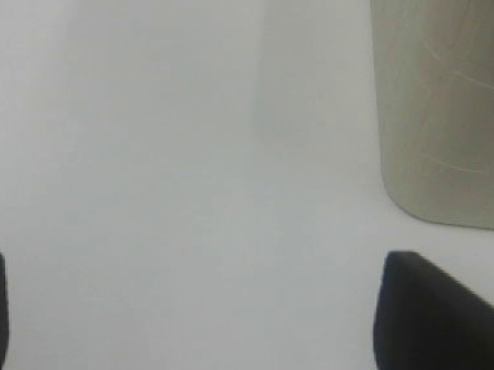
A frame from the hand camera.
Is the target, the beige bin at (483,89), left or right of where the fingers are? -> right
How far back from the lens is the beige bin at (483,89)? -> 29.7 centimeters
